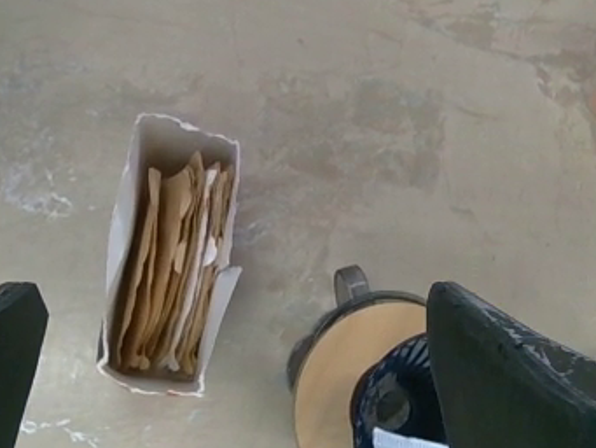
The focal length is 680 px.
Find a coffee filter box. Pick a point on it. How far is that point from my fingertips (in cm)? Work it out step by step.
Where the fingertips would meet: at (228, 297), depth ≈ 14.8 cm
Coffee filter box: at (170, 273), depth ≈ 37.4 cm
Ahead = object depth - fingertip depth = 37.4 - 14.8 = 22.6 cm
Right of the fingertips ≈ -4.4 cm
Down from the fingertips ≈ 2.5 cm
Distance = √(ahead² + right² + down²) = √(22.6² + (-4.4)² + 2.5²) = 23.2 cm
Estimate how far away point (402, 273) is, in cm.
49.2
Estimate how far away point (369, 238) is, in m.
0.496
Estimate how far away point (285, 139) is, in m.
0.506
